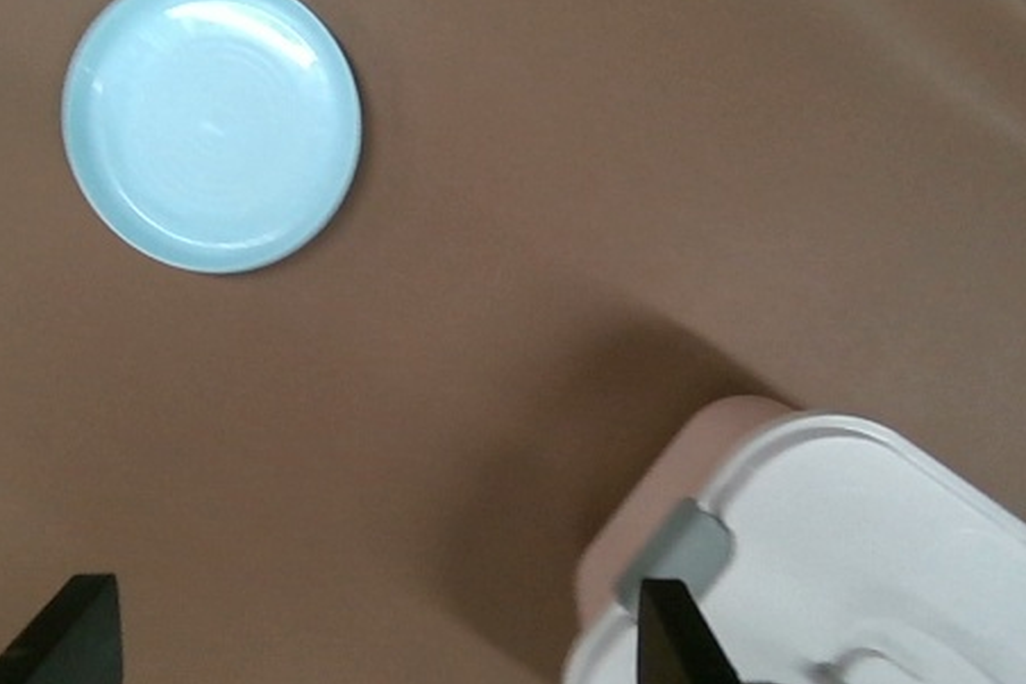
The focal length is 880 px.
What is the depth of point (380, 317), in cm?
58.4
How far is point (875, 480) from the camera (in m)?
0.43
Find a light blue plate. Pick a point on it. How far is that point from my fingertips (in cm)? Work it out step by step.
Where the fingertips would meet: at (378, 626), depth ≈ 16.4 cm
Light blue plate: at (212, 107), depth ≈ 55.7 cm
Forward = object depth - fingertip depth = 55.7 - 16.4 = 39.3 cm
Right of the fingertips ≈ -13.0 cm
Down from the fingertips ≈ -18.0 cm
Distance = sqrt(forward^2 + right^2 + down^2) = sqrt(39.3^2 + (-13.0)^2 + (-18.0)^2) = 45.1 cm
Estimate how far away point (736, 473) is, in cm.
44.0
